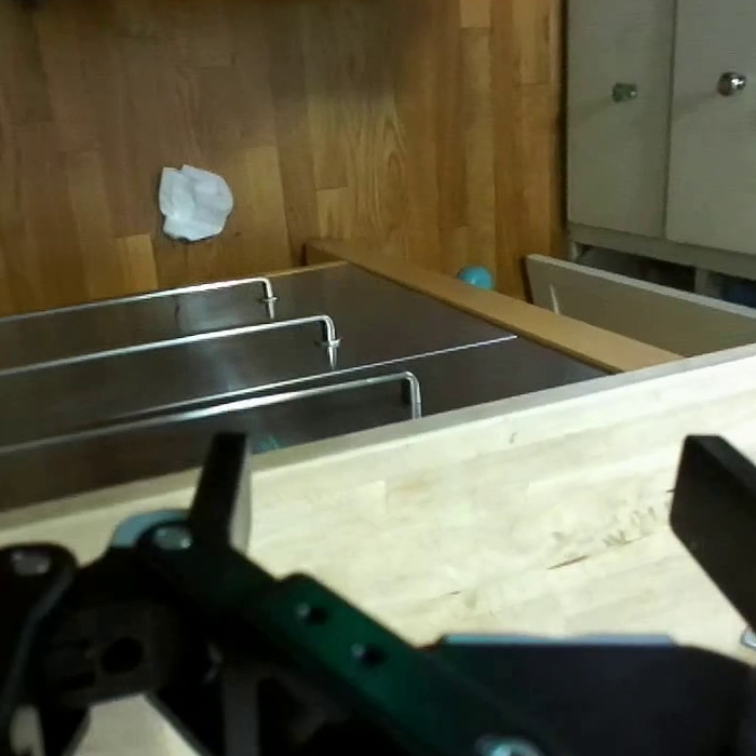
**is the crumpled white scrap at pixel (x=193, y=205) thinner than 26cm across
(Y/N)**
Y

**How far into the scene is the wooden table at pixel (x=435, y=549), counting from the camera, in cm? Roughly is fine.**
Approx. 50cm

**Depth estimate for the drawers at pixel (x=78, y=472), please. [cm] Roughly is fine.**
Approx. 50cm

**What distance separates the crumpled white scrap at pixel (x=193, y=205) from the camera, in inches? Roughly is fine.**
Approx. 49in

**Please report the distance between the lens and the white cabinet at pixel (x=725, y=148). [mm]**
Approx. 1062mm

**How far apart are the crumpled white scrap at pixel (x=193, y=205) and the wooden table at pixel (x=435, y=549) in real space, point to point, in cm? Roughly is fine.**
Approx. 87cm

